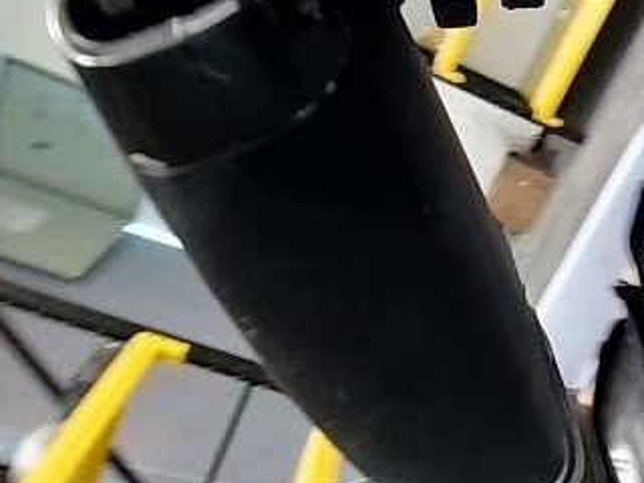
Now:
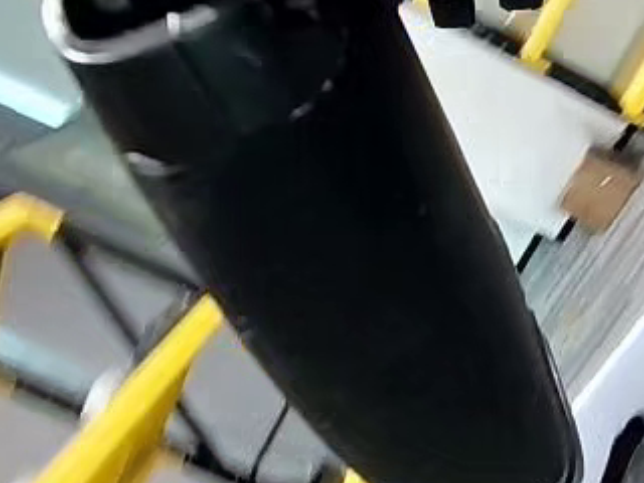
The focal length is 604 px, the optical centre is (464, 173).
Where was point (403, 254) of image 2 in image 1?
on the gripper
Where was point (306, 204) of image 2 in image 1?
on the gripper
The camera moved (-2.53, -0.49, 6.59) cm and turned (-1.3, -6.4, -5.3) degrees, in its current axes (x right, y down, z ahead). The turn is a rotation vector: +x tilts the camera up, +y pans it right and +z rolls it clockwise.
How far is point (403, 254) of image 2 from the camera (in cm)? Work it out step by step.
Same point in image 1: it moves with the camera, so can't triangulate
Depth ≈ 6.7 cm
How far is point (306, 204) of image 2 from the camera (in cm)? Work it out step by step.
Same point in image 1: it moves with the camera, so can't triangulate
Depth ≈ 6.3 cm
